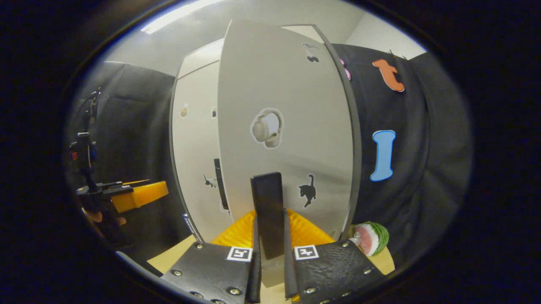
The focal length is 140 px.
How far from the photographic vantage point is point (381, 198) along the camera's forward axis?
1.607ft

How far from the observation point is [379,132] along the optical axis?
1.497 feet

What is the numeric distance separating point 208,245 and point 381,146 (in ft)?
2.218

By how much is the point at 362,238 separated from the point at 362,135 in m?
0.513

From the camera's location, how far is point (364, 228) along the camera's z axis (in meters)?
0.393

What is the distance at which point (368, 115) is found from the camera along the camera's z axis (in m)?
0.470

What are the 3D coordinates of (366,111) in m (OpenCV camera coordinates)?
(0.429, -0.226, 0.471)

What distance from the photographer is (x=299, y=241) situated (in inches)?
3.23

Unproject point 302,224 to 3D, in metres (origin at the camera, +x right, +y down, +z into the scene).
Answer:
(0.029, 0.071, 0.106)

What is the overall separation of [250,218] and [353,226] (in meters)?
0.753

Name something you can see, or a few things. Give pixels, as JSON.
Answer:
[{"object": "black cloth wall", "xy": [423, 169]}, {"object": "dark stand", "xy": [86, 139]}, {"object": "wooden floor", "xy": [171, 257]}, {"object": "watermelon-slice toy", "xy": [371, 238]}]

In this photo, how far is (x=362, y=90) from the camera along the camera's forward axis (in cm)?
46.1

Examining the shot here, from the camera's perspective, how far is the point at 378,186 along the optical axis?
1.620ft

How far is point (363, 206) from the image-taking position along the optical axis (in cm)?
54.3

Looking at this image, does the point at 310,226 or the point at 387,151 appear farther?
the point at 387,151

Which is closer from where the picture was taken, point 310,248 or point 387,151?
point 310,248

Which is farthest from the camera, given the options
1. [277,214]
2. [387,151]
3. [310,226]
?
[387,151]

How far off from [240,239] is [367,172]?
63.7 cm
